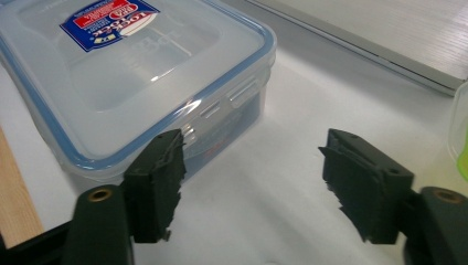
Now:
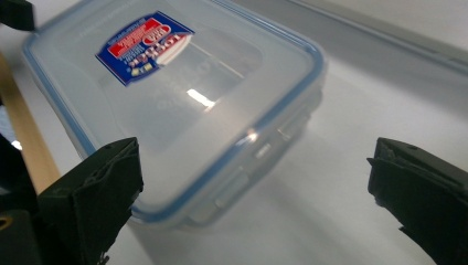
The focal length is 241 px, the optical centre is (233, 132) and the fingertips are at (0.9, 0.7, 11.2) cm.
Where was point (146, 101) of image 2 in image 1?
[104, 66]
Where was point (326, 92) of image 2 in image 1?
[276, 73]
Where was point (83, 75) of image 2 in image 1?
[44, 42]
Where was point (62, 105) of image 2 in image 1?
[17, 66]
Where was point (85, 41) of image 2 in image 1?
[50, 13]
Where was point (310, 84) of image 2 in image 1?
[260, 58]
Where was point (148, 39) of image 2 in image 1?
[115, 14]
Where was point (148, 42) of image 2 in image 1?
[114, 17]
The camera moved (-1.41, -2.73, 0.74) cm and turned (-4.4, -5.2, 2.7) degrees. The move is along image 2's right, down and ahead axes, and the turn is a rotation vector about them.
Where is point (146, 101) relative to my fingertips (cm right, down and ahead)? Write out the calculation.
Same point in image 1: (104, 66)
Lens distortion: small
With the camera's turn undone = (104, 66) rotated by (4.4, 5.2, -2.7) degrees = (125, 55)
Disparity in y = 55 - 101 = -46 px
Pixels from centre = 55 - 132 = -77 px
Depth = (focal length * move down - pixels from centre * move ahead) / disparity = (241 * (-2.73) - (-77) * 0.74) / (-46) = (-657.93 - (-56.98)) / (-46) = -600.95 / (-46) = 13.1 cm
Right of the camera = (x - centre x) * depth / focal length = (146 - 233) * 13.1 / 241 = -4.7 cm
Down from the camera = (y - centre y) * depth / focal length = (101 - 132) * 13.1 / 241 = -1.7 cm
From the fingertips = (right, down, depth) - fingertips = (-4.7, -1.7, 13.1) - (0.9, 0.7, 11.2) = (-5.6, -2.4, 1.9) cm
Is that point where the fingertips would close? no
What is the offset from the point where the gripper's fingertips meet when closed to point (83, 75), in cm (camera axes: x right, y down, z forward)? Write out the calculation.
Same point in image 1: (44, 42)
Lens distortion: small
With the camera's turn undone = (44, 42) rotated by (4.4, 5.2, -2.7) degrees = (68, 35)
Disparity in y = 35 - 75 = -40 px
Pixels from centre = 35 - 132 = -97 px
Depth = (focal length * move down - pixels from centre * move ahead) / disparity = (241 * (-2.73) - (-97) * 0.74) / (-40) = (-657.93 - (-71.78)) / (-40) = -586.15 / (-40) = 14.7 cm
Right of the camera ~ -9.3 cm
Down from the camera ~ -3.5 cm
From the fingertips = (right, down, depth) - fingertips = (-9.3, -3.5, 14.7) - (0.9, 0.7, 11.2) = (-10.2, -4.2, 3.5) cm
Is that point where the fingertips would close? no
